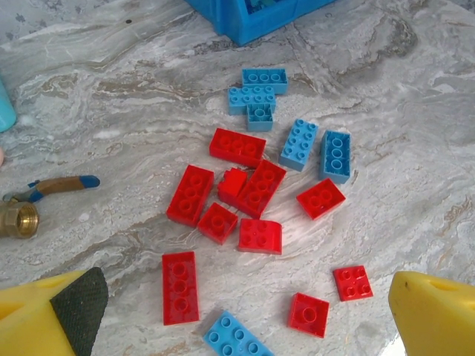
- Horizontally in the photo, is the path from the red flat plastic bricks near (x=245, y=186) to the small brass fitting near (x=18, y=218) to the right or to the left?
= left
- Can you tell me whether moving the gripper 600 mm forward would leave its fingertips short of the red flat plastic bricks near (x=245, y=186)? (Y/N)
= N
